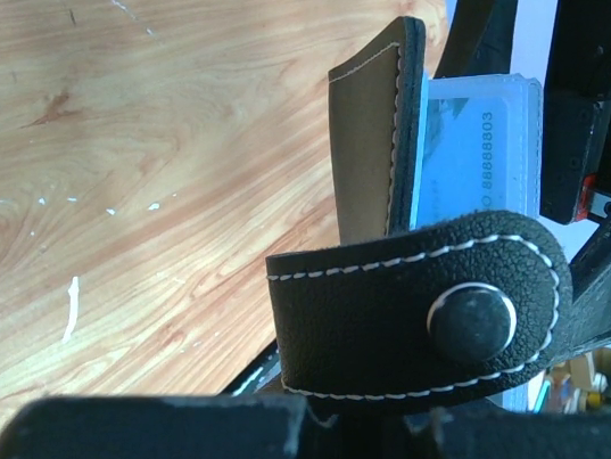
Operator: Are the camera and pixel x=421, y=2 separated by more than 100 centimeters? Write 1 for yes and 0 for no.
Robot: 0
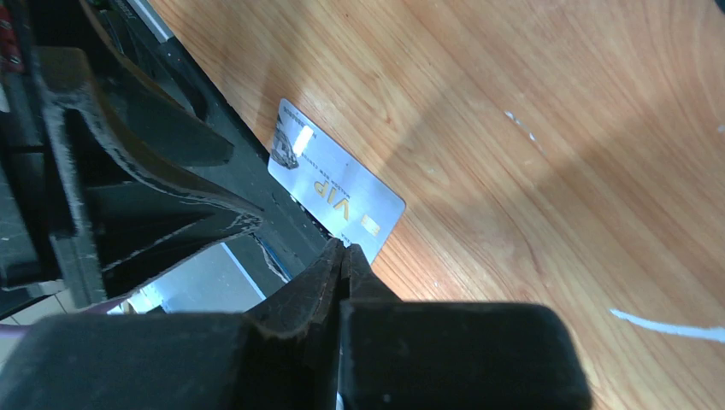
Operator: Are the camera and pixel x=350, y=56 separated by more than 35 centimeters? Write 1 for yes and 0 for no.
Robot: 0
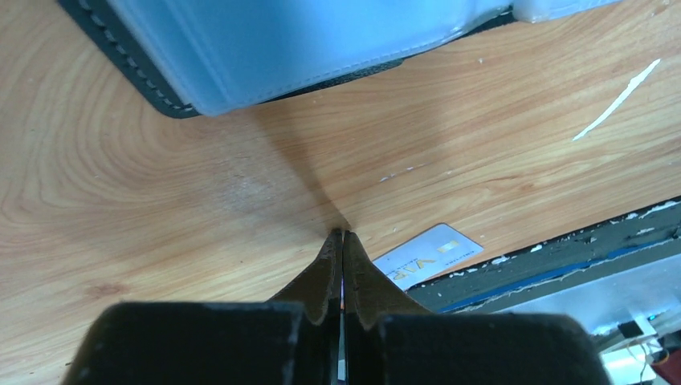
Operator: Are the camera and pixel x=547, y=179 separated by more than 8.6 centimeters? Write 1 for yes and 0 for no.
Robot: 1
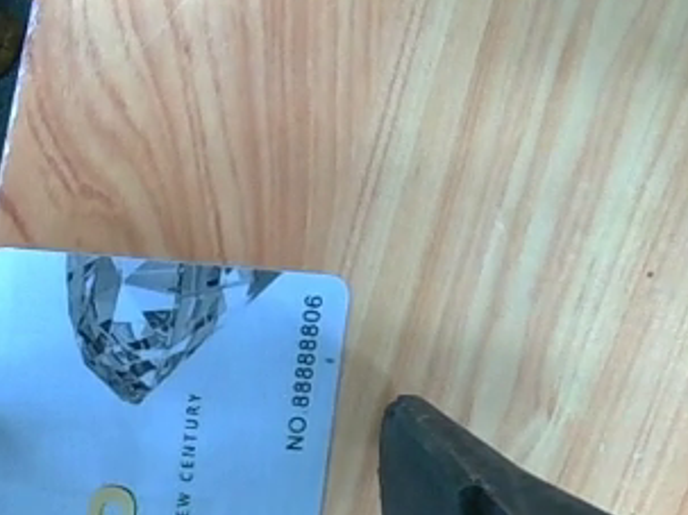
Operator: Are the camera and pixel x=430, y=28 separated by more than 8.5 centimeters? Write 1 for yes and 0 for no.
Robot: 1
